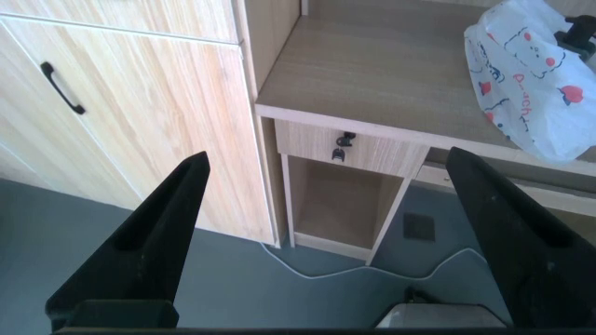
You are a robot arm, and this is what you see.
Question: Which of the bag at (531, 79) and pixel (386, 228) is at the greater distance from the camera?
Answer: I'd go with pixel (386, 228).

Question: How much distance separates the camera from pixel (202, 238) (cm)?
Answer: That's 110.1 cm.

